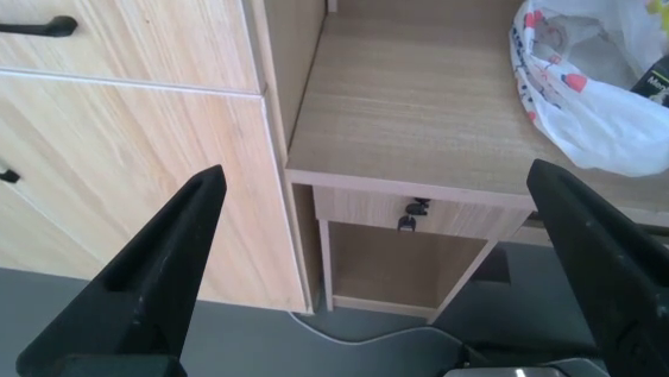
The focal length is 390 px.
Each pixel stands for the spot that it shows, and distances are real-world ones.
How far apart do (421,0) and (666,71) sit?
0.37 m

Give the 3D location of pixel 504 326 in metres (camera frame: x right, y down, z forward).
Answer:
(0.459, 0.372, 1.053)

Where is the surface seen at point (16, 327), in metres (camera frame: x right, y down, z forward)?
(-0.873, 0.382, 1.087)

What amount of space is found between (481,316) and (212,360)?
0.72 m

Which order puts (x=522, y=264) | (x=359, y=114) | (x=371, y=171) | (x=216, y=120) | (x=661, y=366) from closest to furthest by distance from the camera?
(x=661, y=366), (x=216, y=120), (x=371, y=171), (x=359, y=114), (x=522, y=264)

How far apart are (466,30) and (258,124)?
400 millimetres

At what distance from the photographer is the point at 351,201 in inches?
20.73

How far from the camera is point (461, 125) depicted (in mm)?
509

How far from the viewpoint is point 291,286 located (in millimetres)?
819

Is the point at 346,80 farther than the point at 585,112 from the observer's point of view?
Yes

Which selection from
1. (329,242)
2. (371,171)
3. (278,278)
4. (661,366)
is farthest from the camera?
(278,278)

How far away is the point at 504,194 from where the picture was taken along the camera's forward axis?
0.45m

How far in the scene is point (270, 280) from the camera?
806 millimetres

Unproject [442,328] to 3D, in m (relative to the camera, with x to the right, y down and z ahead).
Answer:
(0.291, 0.376, 1.051)

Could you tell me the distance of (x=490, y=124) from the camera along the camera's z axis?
511 millimetres

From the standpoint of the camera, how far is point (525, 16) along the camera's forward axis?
525 mm

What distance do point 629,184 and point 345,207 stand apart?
1.135 feet

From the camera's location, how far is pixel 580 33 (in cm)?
60.0

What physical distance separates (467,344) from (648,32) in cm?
80.7

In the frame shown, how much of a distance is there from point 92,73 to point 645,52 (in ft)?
2.13

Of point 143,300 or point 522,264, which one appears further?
point 522,264

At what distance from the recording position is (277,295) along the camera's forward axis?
887 mm

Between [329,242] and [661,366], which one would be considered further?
[329,242]
